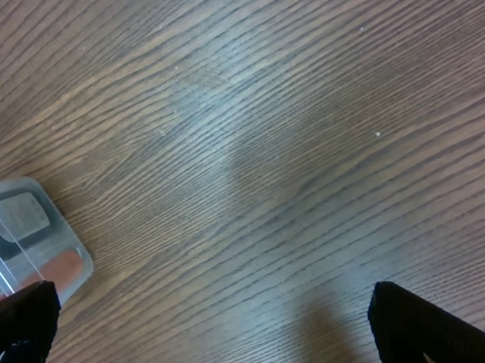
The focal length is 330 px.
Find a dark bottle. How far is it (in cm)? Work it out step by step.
Pixel: (13, 218)
Edge pixels: (0, 192), (30, 245)
Size in pixels = sqrt((30 - 0)^2 + (245 - 192)^2) = 61 px
Physical size ≈ 5.0 cm
Depth = focal length * physical size / size in pixels = 330 * 5.0 / 61 = 27.0 cm
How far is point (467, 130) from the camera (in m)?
0.238
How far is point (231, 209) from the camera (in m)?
0.280
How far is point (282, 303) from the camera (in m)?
0.290
